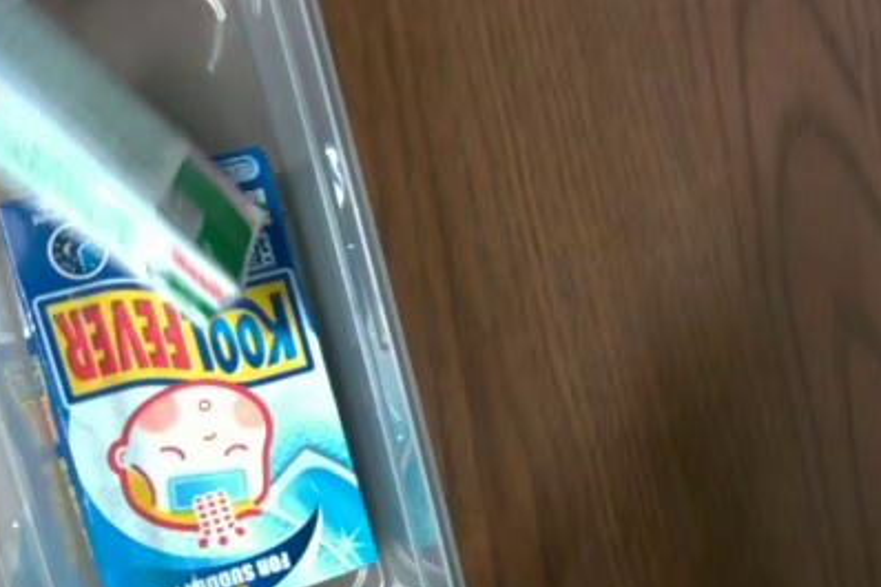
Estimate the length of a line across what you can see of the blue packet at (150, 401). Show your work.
True size ≈ 10.0 cm
Endpoints: (58, 428), (320, 354)
Size in the image = √((320 − 58)² + (428 − 354)²) = 272 px
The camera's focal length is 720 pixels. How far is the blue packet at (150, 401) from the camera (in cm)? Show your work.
Depth = focal length × true size ÷ size in the image = 720 × 10.0 ÷ 272 = 26.5 cm
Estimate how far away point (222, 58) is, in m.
0.303
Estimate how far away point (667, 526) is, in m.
0.356
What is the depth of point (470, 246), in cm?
33.1
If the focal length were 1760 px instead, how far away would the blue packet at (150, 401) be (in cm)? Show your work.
Depth = focal length × true size ÷ size in the image = 1760 × 10.0 ÷ 272 = 64.7 cm
